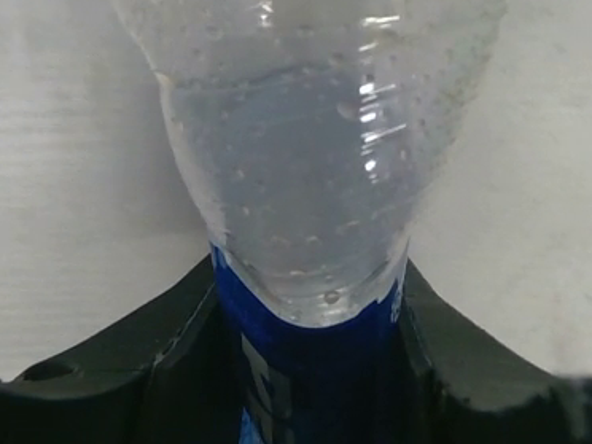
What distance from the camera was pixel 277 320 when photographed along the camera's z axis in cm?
9.5

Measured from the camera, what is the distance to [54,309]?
0.167 metres

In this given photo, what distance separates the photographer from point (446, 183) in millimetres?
166

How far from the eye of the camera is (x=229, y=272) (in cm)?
10.6

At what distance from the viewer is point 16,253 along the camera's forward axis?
0.157 metres

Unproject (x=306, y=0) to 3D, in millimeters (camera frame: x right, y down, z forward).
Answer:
(2, -48, 132)

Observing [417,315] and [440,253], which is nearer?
[417,315]

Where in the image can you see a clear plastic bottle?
[309, 34]

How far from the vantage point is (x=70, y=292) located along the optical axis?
0.165 metres

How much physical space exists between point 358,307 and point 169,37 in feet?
0.237

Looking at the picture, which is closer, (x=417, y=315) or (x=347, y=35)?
(x=417, y=315)

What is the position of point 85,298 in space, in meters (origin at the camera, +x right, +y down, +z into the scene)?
(-0.054, 0.020, 0.167)

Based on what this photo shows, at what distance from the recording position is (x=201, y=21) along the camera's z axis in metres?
0.130

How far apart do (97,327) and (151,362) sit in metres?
0.099

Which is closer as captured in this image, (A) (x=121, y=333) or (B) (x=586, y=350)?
(A) (x=121, y=333)

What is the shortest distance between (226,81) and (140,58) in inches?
0.81

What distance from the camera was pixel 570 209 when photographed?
179 mm

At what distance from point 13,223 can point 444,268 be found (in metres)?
0.116
